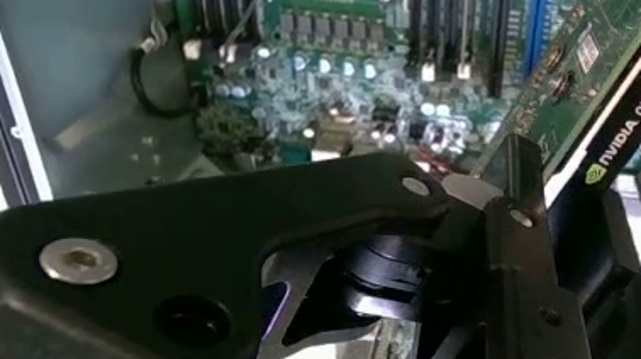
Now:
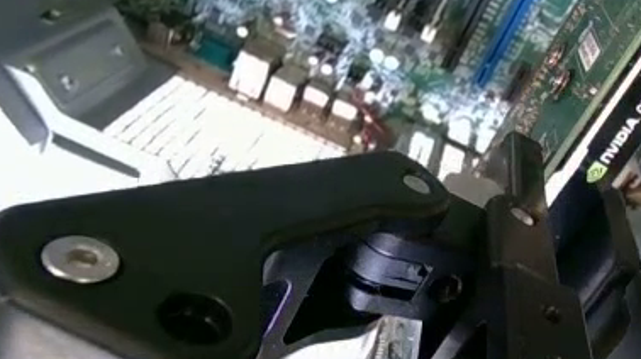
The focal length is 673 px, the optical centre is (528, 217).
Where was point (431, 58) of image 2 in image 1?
[477, 92]
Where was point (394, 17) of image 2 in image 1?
[428, 69]
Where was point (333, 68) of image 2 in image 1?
[395, 135]
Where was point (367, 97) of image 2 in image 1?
[434, 149]
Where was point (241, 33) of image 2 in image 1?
[308, 134]
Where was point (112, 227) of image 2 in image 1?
on the gripper
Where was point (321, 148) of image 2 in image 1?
hidden
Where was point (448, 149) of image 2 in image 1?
hidden
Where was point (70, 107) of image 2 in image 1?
hidden
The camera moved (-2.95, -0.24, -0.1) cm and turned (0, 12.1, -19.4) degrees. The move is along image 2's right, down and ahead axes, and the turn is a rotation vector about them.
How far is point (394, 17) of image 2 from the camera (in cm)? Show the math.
Same point in image 1: (428, 69)
Lens distortion: small
With the camera's turn undone = (428, 69) rotated by (0, -12.1, 19.4) degrees = (338, 11)
Shift in x = 338 - 394 = -56 px
Pixels from centre = 338 - 528 = -190 px
Depth = (focal length · move right - pixels from centre · move ahead) / shift = (673 · (-2.95) - (-190) · (-0.1)) / (-56) = (-1985.35 - 19) / (-56) = -2004.35 / (-56) = 35.8 cm
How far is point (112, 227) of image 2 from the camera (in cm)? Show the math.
Same point in image 1: it moves with the camera, so can't triangulate
Depth by eye ≈ 7.1 cm
